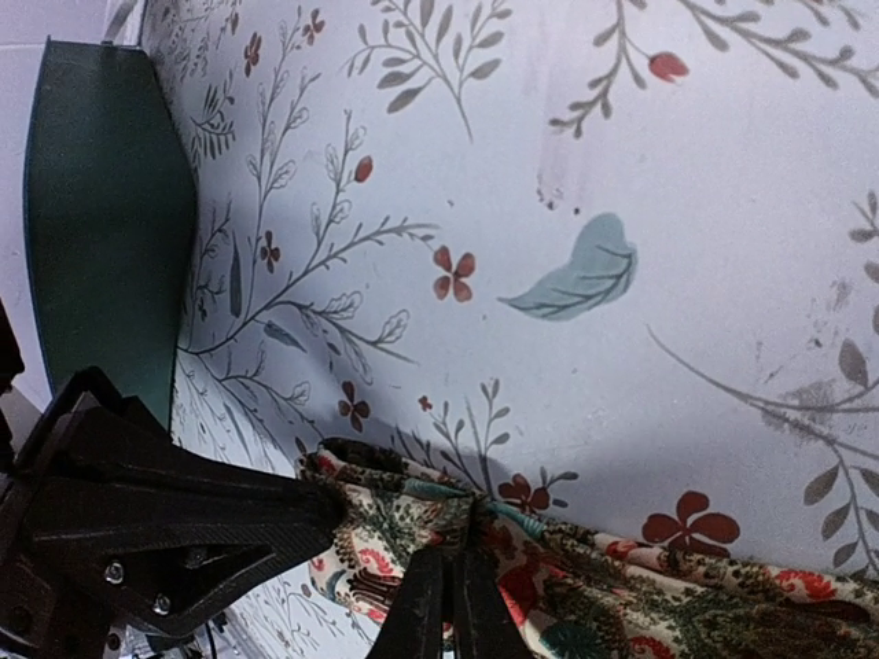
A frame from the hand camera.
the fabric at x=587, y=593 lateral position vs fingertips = Right 0.026 m
